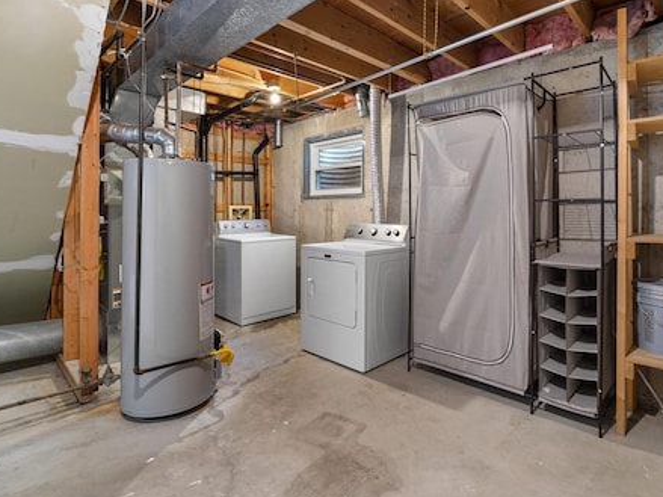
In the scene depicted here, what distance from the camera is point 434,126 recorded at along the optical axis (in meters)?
2.49

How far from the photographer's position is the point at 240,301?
396 cm

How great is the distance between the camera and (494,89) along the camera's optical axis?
216 cm

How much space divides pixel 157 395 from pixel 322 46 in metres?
2.74

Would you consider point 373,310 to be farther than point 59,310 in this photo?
No

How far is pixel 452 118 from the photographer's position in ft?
7.83

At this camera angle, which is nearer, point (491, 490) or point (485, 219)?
point (491, 490)

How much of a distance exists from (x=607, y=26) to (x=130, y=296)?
336cm

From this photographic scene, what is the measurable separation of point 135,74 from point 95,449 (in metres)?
2.28

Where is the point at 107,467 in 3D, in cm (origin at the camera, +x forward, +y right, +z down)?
(195, -101, 100)

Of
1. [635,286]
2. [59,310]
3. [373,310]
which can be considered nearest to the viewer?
[635,286]

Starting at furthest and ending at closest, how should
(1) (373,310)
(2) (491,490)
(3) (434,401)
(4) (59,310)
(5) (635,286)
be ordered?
(4) (59,310) → (1) (373,310) → (3) (434,401) → (5) (635,286) → (2) (491,490)

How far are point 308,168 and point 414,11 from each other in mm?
2406

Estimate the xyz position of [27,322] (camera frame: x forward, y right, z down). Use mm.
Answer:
(3411, -2438, 579)

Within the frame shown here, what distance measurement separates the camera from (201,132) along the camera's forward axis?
177 inches

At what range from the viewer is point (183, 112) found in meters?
3.76

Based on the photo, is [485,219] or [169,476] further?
[485,219]

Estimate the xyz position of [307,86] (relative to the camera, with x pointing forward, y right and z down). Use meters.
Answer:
(4.12, -0.24, -1.79)

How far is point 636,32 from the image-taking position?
2.09 m

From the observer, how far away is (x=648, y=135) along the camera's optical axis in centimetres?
210

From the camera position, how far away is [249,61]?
3.15m

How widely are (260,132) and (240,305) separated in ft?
8.13

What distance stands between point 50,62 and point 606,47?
10.6 feet
